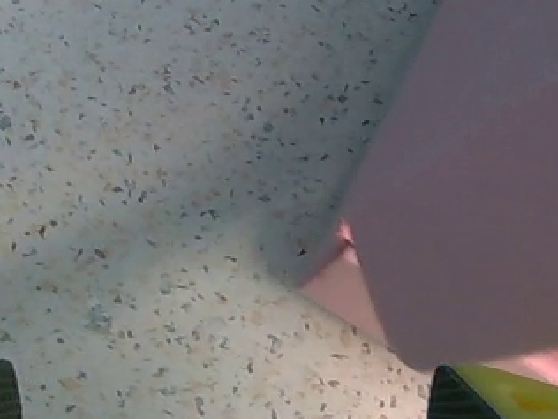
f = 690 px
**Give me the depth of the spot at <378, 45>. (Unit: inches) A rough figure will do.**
10

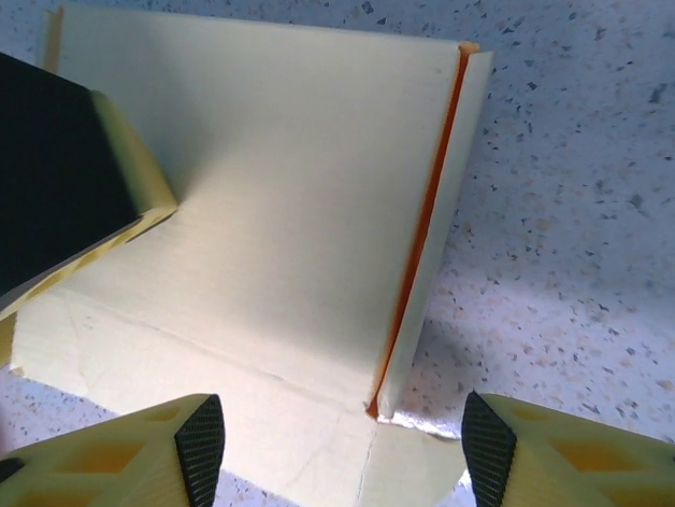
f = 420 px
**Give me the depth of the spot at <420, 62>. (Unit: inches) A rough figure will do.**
4

